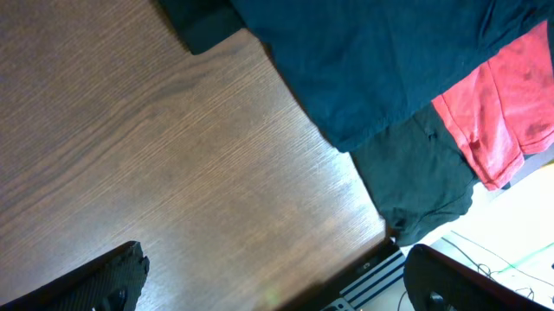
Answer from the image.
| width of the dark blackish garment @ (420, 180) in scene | 120 millimeters. |
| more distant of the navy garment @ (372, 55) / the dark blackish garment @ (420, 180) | The dark blackish garment. |
